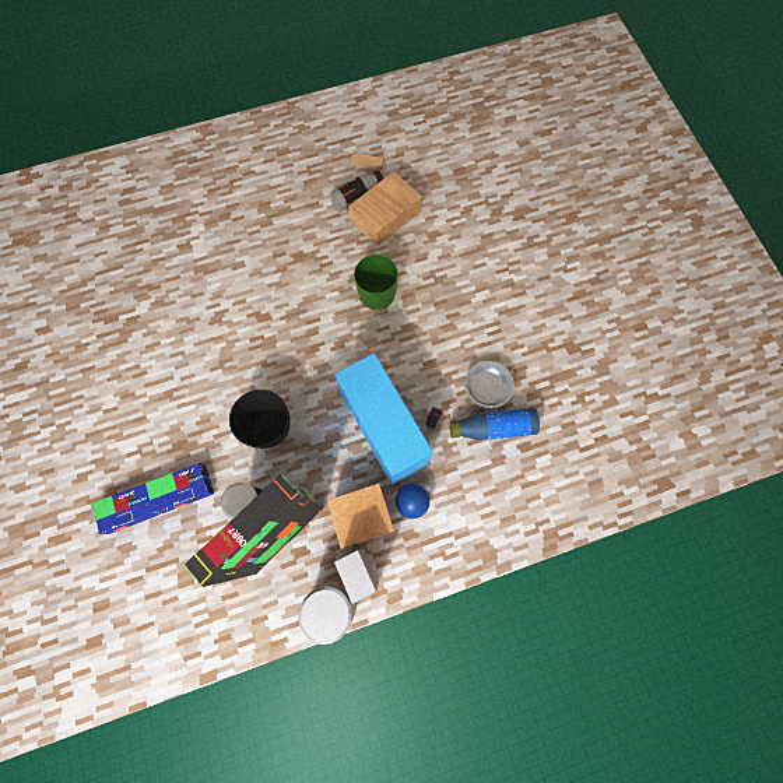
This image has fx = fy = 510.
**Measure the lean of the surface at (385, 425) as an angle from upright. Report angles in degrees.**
90

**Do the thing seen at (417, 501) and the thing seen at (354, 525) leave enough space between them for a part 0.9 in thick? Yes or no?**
no

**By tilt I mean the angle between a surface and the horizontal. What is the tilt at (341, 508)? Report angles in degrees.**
0

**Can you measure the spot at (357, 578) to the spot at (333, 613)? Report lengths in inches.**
3.0

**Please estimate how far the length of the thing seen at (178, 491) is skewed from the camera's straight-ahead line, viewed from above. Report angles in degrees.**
68

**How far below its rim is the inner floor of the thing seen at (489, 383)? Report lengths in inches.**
0.8

